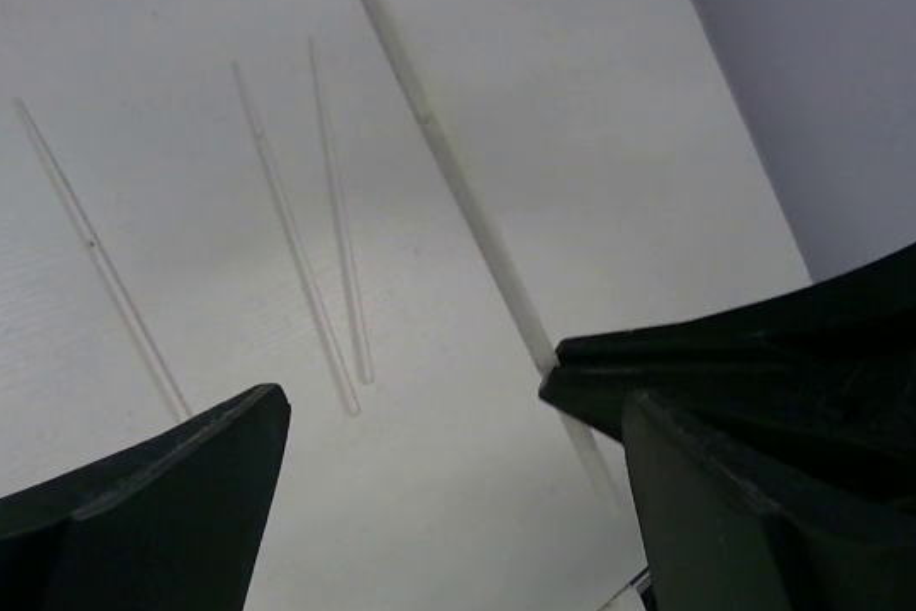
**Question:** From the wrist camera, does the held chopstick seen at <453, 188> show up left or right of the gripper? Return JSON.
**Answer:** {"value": "left"}

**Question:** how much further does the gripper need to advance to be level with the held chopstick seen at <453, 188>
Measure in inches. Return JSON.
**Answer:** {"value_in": 11.6}

